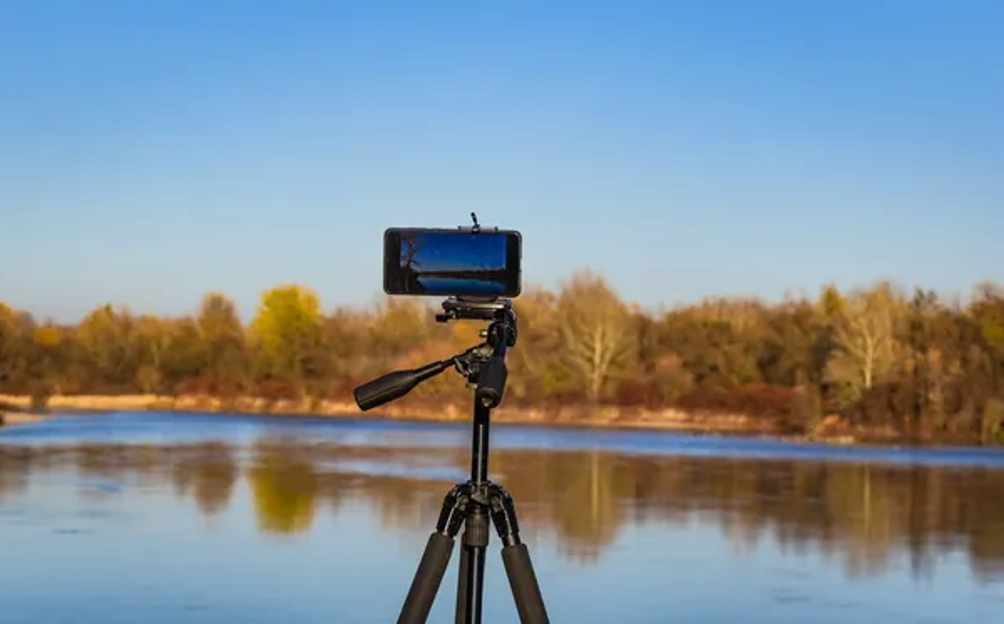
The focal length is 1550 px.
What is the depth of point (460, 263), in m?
2.971
